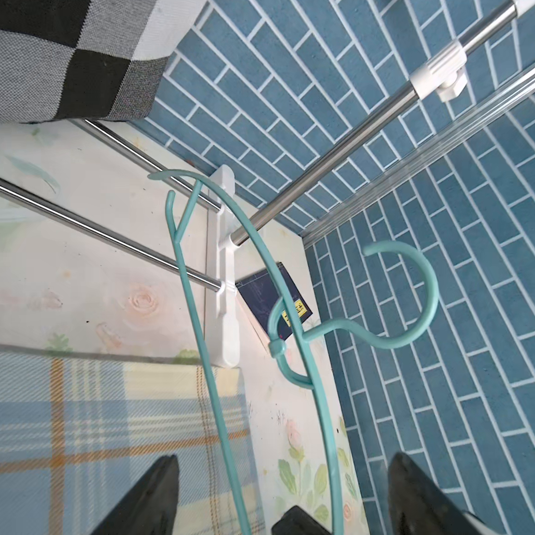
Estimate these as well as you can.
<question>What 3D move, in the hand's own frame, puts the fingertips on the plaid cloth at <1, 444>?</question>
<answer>Left 218 mm; down 124 mm; forward 99 mm.</answer>
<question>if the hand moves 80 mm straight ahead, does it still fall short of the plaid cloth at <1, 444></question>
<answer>Yes.</answer>
